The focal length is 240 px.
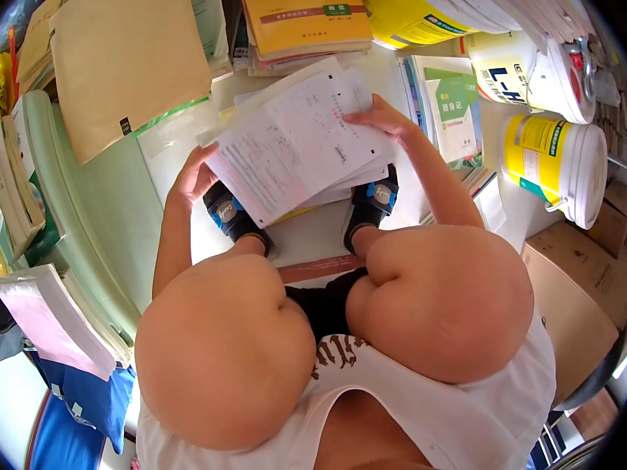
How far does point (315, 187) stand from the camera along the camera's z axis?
19.01 inches

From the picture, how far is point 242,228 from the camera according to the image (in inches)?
21.65

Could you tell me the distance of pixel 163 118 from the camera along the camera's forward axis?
11.10 inches

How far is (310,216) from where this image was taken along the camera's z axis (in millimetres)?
617

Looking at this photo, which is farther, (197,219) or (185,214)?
(197,219)

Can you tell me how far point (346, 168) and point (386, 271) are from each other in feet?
0.914

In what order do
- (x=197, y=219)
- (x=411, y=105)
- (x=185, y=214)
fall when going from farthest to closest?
1. (x=197, y=219)
2. (x=411, y=105)
3. (x=185, y=214)

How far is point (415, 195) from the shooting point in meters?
0.672

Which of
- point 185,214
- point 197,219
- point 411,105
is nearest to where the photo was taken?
point 185,214

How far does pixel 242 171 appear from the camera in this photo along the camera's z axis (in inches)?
17.53

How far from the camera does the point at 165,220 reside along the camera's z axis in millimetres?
390

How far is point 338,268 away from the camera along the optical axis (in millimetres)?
640

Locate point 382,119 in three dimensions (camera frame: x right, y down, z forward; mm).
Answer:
(136, -223, 413)

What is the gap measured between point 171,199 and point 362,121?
0.397 meters

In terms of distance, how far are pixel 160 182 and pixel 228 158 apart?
0.250 metres

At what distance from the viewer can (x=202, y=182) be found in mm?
431

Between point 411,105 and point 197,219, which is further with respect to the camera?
point 197,219

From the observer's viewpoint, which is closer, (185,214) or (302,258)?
(185,214)

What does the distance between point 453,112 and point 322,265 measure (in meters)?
0.544

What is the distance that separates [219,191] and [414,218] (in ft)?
1.827

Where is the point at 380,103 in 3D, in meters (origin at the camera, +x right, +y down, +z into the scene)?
(0.132, -0.250, 0.398)

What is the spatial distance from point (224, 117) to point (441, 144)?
52.2 centimetres

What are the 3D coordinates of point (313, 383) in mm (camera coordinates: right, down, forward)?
(2, 169, 237)
